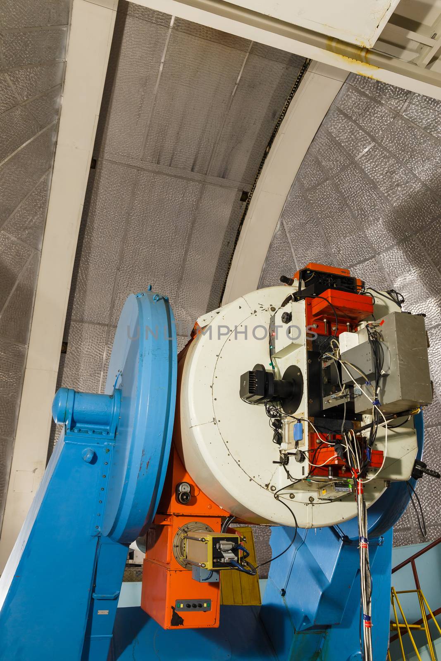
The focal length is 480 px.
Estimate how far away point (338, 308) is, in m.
1.786
